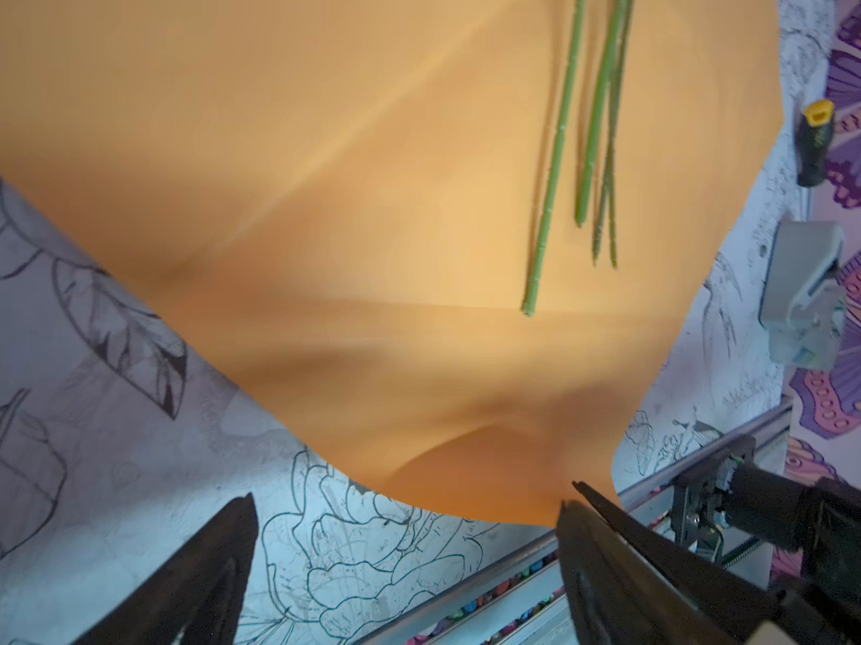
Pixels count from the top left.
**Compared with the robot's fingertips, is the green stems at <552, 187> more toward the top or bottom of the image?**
The green stems at <552, 187> is nearer the top of the image than the robot's fingertips.

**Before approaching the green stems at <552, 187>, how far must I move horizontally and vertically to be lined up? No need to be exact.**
Move the gripper 84 millimetres to the right and 57 millimetres up.

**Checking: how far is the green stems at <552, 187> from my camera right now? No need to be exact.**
Somewhere near 198 millimetres.

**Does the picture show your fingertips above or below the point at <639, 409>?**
In the picture, the fingertips are below the point at <639, 409>.

